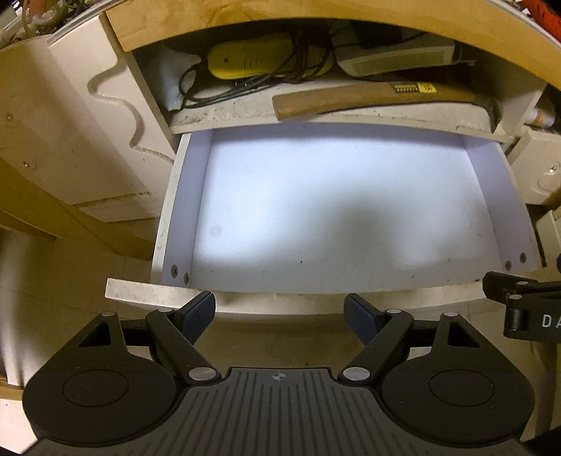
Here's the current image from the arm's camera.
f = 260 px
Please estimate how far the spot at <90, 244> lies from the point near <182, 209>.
About 14.1cm

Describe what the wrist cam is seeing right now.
The camera looks down into an empty white drawer that's pulled out, with a black gripper's two fingers at the bottom of the view. Behind the drawer, under a wooden edge, there's a yellow item, a dark cable and a long brown wooden piece. A wood-look floor shows below.

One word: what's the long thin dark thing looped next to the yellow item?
cable

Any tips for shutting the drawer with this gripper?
Push the middle of its front panel, gently and straight in.

